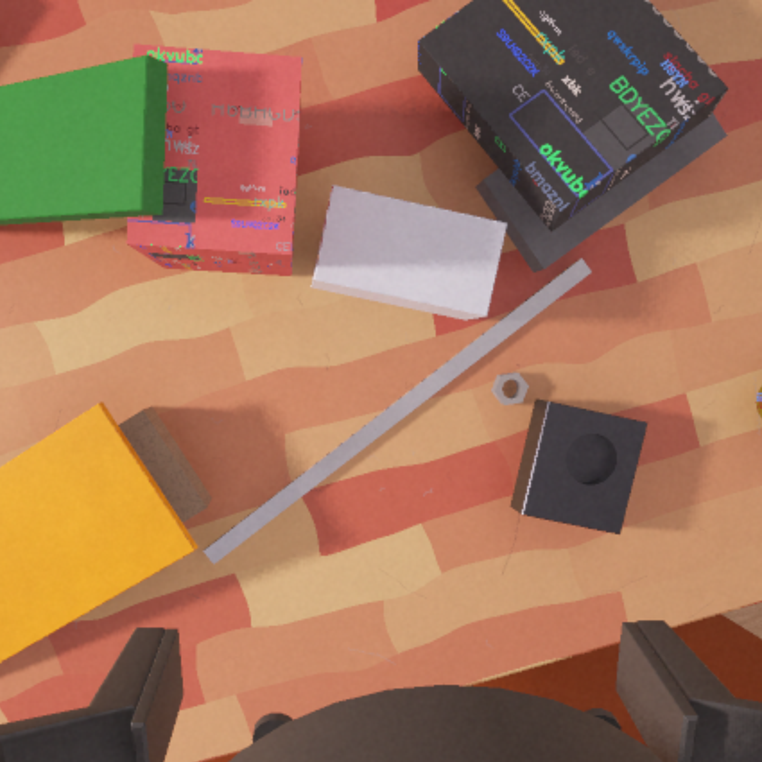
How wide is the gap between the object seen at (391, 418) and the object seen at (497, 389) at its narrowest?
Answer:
13 mm
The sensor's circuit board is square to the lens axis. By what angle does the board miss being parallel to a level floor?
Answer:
7 degrees
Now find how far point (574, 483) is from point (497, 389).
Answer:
63 mm
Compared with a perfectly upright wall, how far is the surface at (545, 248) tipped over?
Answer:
89 degrees
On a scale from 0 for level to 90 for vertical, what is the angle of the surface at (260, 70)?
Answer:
0 degrees
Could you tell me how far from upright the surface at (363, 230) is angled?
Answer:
90 degrees
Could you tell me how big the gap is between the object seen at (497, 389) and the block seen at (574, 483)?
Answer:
8 mm
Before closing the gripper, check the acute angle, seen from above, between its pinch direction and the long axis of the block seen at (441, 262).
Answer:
12 degrees
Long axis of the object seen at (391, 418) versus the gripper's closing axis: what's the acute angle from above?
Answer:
37 degrees
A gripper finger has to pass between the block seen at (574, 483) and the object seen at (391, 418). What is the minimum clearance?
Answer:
37 mm
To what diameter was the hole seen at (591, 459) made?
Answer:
27 mm
